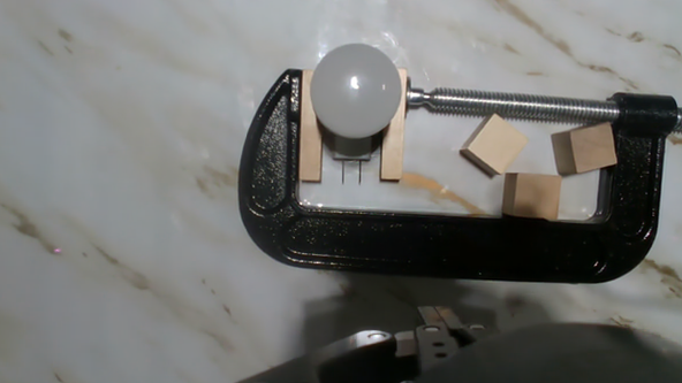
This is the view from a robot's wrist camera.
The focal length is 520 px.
Prompt: If I'm looking through this camera, how far away is the black C-clamp at [432, 238]?
A: 23.5 cm
B: 36.9 cm
Response: B

Prompt: What distance is the light bulb at [357, 86] from the camera at?
A: 27.0 cm
B: 57.0 cm
Response: A

Prompt: Tell me how far into the scene the surface at [338, 163] sits, measured from the camera.
A: 37.8 cm
B: 80.5 cm
C: 365.1 cm
D: 171.5 cm
Response: A

Prompt: Is the surface at [288, 193] at less than 75 cm from the camera?
A: Yes
B: No
Response: A

Prompt: What is the depth value of the surface at [416, 160]?
A: 6.1 cm
B: 11.3 cm
C: 20.7 cm
D: 38.1 cm
Response: D

Prompt: how far away is the surface at [119, 336] from the camera in this shot
A: 39.2 cm
B: 63.7 cm
C: 103.3 cm
D: 167.7 cm
Response: A

Prompt: Find the depth of the surface at [631, 274].
A: 159.6 cm
B: 78.2 cm
C: 325.8 cm
D: 38.3 cm
Response: D

Prompt: Give the 3D distance separating the light bulb at [357, 86] and the black C-clamp at [432, 238].
A: 7.9 cm
B: 4.3 cm
C: 2.4 cm
D: 14.4 cm
Response: D

